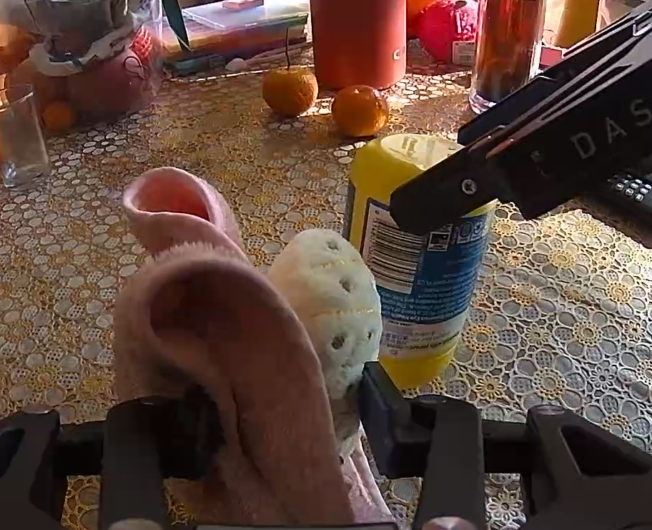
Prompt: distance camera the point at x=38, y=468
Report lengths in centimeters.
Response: I'd say 6.9 cm.

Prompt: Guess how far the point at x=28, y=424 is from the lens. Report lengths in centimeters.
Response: About 8.2 cm.

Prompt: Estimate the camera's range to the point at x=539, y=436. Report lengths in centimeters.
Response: The depth is 8.2 cm.

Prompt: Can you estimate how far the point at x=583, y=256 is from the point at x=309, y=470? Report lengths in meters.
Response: The distance is about 0.293 m.

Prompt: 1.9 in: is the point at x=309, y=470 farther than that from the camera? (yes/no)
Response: Yes.

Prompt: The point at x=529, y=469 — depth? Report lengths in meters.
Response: 0.083 m from the camera.

